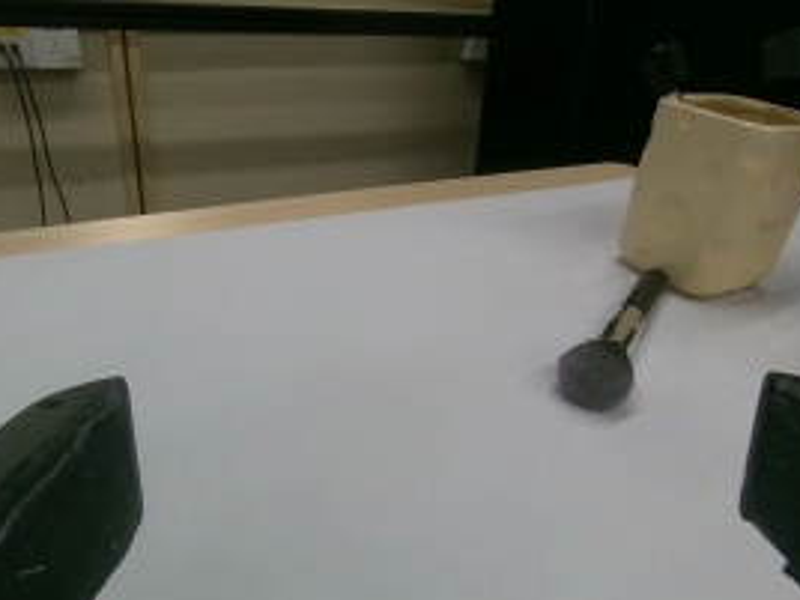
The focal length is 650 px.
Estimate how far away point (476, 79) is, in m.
1.83
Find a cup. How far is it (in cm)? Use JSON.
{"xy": [732, 150], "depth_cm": 36.1}
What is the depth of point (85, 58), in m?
1.28
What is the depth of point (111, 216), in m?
1.46
